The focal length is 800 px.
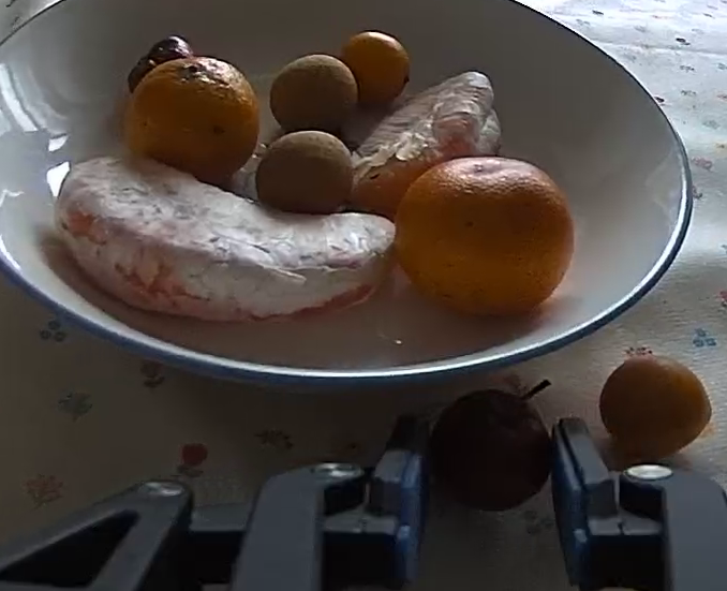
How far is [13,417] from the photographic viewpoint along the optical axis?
0.169m

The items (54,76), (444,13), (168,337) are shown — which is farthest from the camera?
(444,13)

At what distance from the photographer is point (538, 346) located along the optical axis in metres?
0.148

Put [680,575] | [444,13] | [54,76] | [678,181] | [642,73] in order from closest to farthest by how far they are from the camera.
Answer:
[680,575], [678,181], [54,76], [444,13], [642,73]

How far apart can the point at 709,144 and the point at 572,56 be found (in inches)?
3.01

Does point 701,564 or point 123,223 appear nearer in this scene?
point 701,564

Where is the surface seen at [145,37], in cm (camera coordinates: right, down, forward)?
(-7.6, -8.6, 25.5)

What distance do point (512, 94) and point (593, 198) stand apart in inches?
2.27

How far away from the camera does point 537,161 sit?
246 millimetres

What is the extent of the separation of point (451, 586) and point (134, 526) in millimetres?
86

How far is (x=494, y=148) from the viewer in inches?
9.35

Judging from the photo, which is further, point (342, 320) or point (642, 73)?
point (642, 73)

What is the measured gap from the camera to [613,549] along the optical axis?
94 mm

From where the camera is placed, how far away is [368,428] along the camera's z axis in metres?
0.179

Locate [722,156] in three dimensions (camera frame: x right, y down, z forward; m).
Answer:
(0.138, -0.054, 0.283)

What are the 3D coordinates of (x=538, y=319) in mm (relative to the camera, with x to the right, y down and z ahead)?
(40, 6, 181)

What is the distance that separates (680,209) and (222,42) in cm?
16.6

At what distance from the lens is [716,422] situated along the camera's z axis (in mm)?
191

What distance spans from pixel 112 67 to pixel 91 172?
6.7 cm

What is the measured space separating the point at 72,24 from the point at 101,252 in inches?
4.05

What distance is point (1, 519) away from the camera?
5.96 inches

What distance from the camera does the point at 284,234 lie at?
19.2cm

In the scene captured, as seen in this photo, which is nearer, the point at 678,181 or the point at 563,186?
the point at 678,181
